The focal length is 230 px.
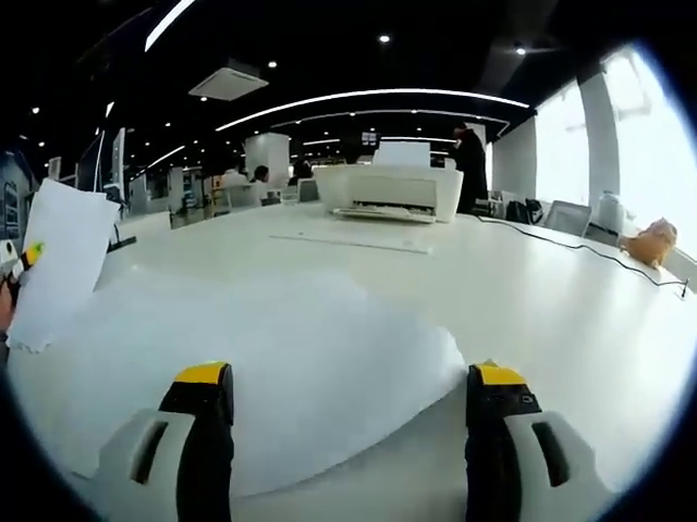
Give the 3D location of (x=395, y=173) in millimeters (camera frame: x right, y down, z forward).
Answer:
(127, -245, 579)

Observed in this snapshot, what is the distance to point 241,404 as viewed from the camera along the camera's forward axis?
0.304 feet

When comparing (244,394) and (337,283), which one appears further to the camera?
(337,283)

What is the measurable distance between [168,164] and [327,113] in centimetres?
426.3

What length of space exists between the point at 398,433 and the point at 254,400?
0.242ft

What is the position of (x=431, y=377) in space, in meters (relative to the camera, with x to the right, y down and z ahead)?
(0.045, 0.063, 0.109)

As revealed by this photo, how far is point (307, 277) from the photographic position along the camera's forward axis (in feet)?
0.806

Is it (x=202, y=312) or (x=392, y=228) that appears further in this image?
(x=392, y=228)

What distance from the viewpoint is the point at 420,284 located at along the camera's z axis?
23.2cm

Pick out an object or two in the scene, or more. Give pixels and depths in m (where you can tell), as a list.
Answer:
- large loose sheet (261, 370): 0.114 m
- cable (583, 246)
- white table (566, 326)
- white printer (390, 194): 0.635 m

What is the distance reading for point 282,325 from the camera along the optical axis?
0.520 ft

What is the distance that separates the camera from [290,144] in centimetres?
585.1

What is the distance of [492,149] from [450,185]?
6584mm

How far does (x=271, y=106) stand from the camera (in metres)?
3.681

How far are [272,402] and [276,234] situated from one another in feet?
1.284

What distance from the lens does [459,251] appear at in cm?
34.5

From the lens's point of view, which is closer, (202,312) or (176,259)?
(202,312)

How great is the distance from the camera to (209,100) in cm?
283.3
